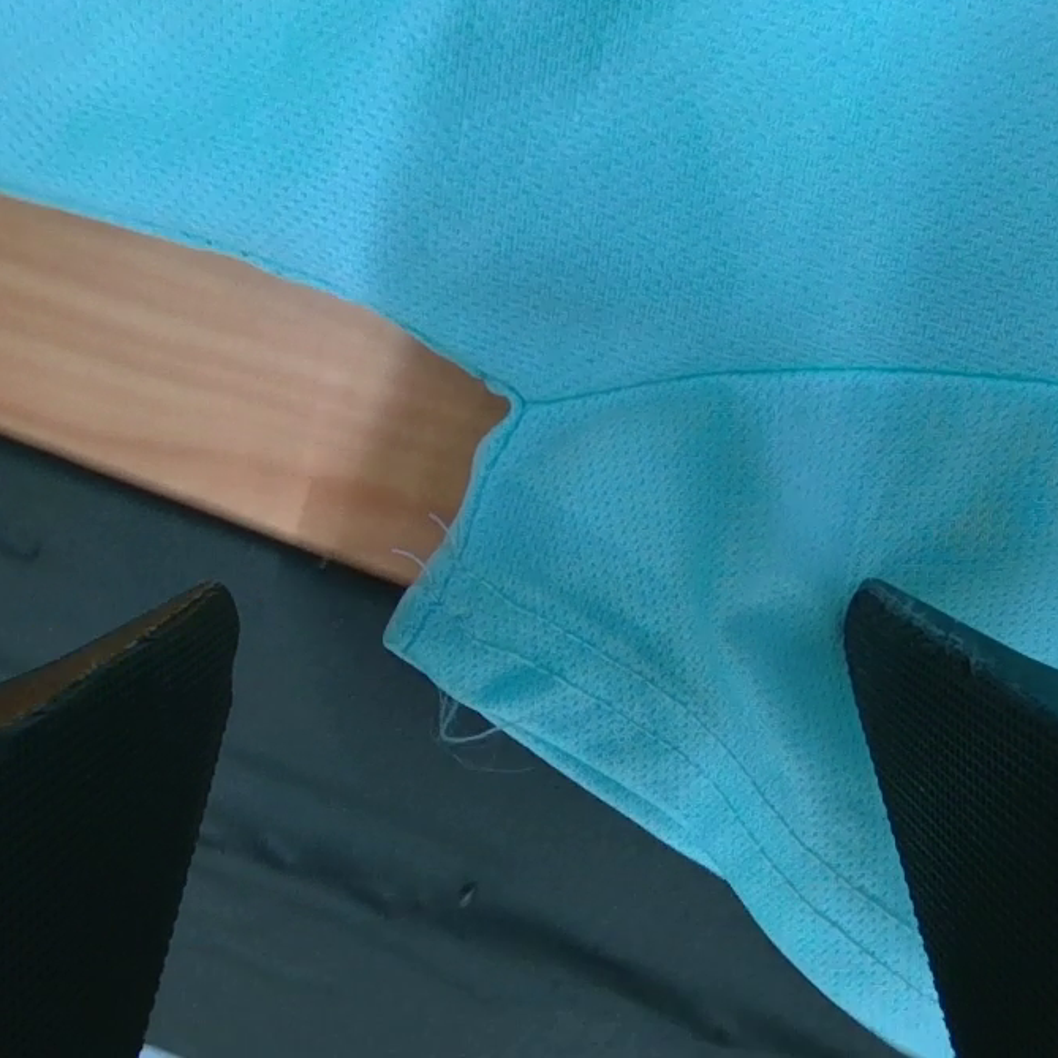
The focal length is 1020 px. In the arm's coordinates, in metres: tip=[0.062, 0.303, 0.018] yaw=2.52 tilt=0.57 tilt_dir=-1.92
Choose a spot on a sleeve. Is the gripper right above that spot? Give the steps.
Sleeve: pixel (747, 574)
Where the gripper would land: (551, 597)
Error right in the image ≈ 0.029 m
Error up in the image ≈ 0.005 m
Image right, in the arm's axes = (cos(yaw), sin(yaw)) = (cos(2.52), sin(2.52)) = (-0.813, 0.582)
Image up, in the arm's axes = (-sin(yaw), cos(yaw)) = (-0.582, -0.813)
Move = error right × image right + error up × image up = 0.029 × (-0.813, 0.582) + 0.005 × (-0.582, -0.813) = (-0.026, 0.013) m
New position = tip + move = (0.062, 0.303) + (-0.026, 0.013) = (0.036, 0.316) m
Length of the move = √((-0.026)² + 0.013²) = 0.029 m
Lined up (within 0.02 m)? 0.029 ≥ 0.02, so no
